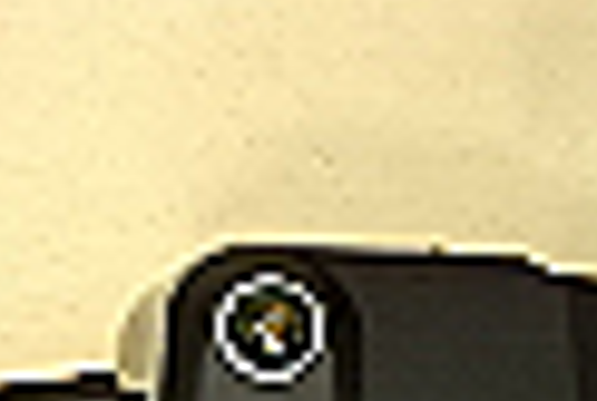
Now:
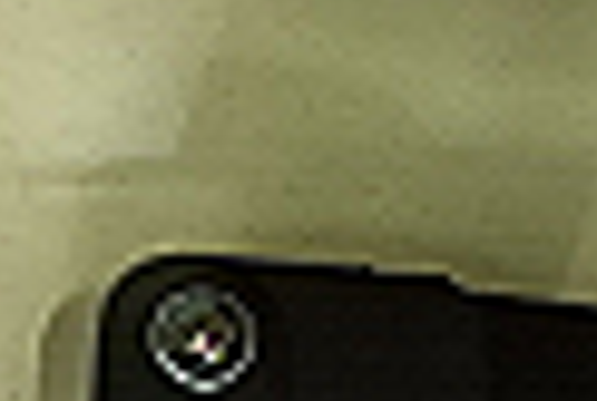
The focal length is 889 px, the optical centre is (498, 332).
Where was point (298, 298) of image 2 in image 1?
[368, 282]
